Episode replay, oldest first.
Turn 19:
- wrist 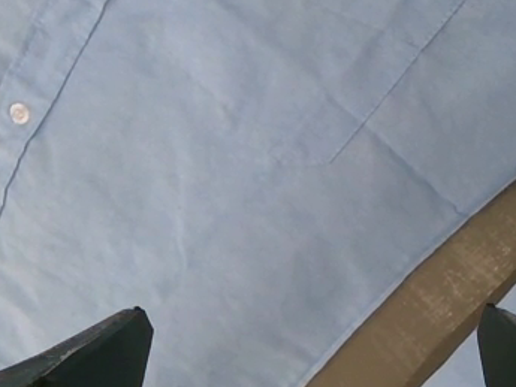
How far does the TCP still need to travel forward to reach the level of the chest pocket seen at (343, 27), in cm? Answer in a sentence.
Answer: The chest pocket seen at (343, 27) is 16.9 cm ahead.
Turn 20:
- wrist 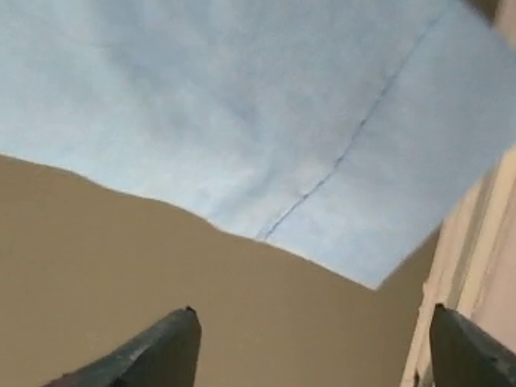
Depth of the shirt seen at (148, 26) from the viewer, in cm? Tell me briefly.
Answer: Depth: 17.5 cm.
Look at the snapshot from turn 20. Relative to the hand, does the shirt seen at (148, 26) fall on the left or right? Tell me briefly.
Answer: Left, I think.
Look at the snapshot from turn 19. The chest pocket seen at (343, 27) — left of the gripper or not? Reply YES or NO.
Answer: NO
